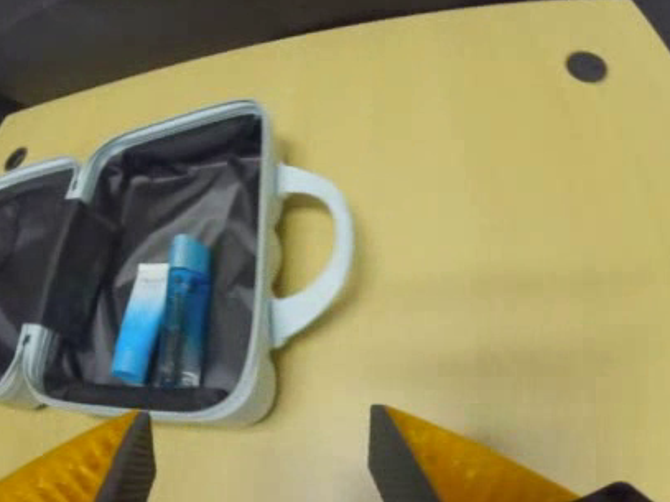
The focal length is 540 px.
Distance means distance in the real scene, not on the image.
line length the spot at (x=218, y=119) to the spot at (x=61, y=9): 38.0 centimetres.
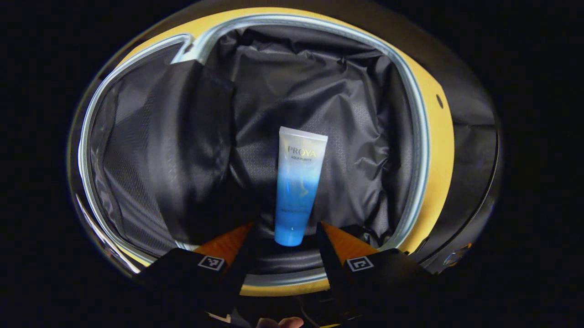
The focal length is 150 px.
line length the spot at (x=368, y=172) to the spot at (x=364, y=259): 12.8 centimetres.
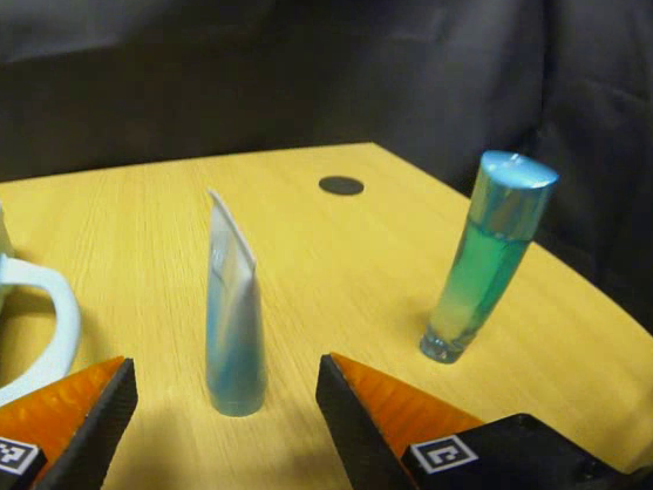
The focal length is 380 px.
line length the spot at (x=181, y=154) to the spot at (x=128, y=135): 7.7 centimetres.
